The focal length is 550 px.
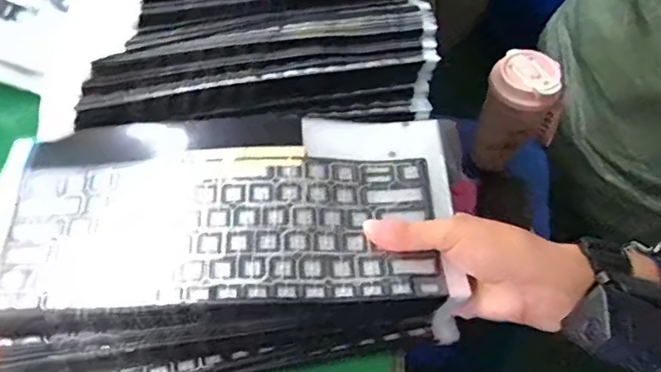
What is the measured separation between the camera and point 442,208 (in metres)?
0.376

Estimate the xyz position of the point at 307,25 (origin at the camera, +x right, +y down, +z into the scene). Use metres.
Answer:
(-0.022, -0.146, 0.505)

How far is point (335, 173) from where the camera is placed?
38.5 centimetres

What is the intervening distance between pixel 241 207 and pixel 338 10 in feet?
0.843

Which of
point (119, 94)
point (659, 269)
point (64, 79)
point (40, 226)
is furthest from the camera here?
point (64, 79)

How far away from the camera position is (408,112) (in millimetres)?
468

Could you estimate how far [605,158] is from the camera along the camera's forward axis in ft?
2.906

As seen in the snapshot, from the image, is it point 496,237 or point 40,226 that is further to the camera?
point 40,226

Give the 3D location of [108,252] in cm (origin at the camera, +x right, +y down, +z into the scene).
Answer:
(-14.5, 4.4, 35.4)

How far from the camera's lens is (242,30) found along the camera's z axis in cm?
48.5

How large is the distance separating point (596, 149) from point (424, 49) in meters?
0.531

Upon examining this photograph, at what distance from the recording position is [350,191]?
14.91 inches

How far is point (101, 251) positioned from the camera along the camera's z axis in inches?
13.93

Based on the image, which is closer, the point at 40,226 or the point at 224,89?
the point at 40,226

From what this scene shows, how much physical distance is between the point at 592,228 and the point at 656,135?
0.854 feet

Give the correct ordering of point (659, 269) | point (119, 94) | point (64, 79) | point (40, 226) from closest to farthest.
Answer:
point (659, 269)
point (40, 226)
point (119, 94)
point (64, 79)

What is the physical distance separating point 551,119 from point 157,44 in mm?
512

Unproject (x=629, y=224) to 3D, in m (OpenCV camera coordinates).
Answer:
(0.503, 0.065, 0.927)

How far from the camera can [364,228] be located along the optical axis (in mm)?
357

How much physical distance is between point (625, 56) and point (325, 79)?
1.714ft

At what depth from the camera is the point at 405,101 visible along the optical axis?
1.558 ft

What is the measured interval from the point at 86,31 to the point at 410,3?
32.2cm

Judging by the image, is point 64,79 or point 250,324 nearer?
point 250,324
